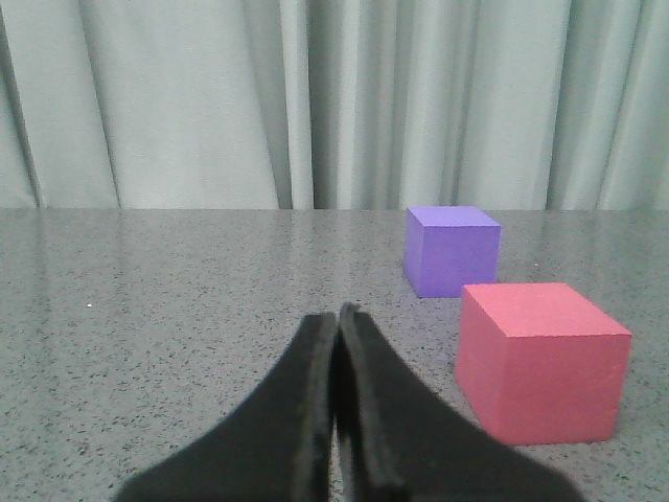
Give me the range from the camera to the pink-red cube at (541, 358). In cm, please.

23.5 cm

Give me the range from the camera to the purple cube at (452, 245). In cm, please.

39.6 cm

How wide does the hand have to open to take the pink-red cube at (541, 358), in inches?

3.4 in

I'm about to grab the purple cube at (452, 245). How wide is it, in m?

0.078 m

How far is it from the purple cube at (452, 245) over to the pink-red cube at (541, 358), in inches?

6.6 in

